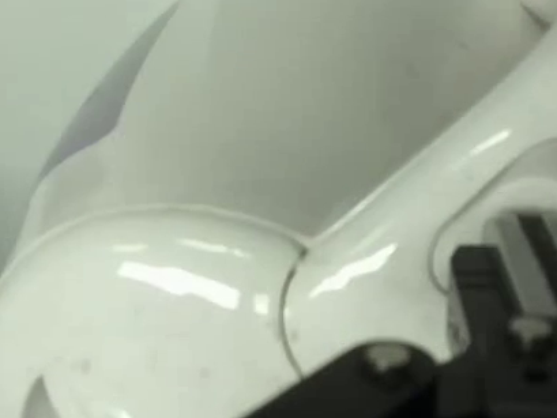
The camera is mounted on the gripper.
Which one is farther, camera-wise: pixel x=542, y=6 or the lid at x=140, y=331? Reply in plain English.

Depth comparison of pixel x=542, y=6 and the lid at x=140, y=331: the farther is pixel x=542, y=6.

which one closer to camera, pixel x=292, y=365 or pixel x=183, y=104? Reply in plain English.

Between pixel x=292, y=365 and pixel x=183, y=104, the one that comes first in depth is pixel x=292, y=365.

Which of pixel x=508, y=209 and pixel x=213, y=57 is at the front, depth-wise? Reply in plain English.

When pixel x=508, y=209 and pixel x=213, y=57 are compared by distance to the camera, the closer is pixel x=508, y=209.

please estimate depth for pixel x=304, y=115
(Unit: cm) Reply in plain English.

The depth at pixel x=304, y=115 is 20.8 cm.

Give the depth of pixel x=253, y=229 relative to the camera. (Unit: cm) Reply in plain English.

From the look of it, pixel x=253, y=229 is 18.1 cm from the camera.

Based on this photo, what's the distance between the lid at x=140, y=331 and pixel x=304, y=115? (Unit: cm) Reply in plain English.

The real-world distance between the lid at x=140, y=331 and pixel x=304, y=115 is approximately 5.6 cm.

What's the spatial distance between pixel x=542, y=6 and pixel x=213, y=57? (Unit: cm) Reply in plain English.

The distance from pixel x=542, y=6 to pixel x=213, y=57 is 10.9 cm.

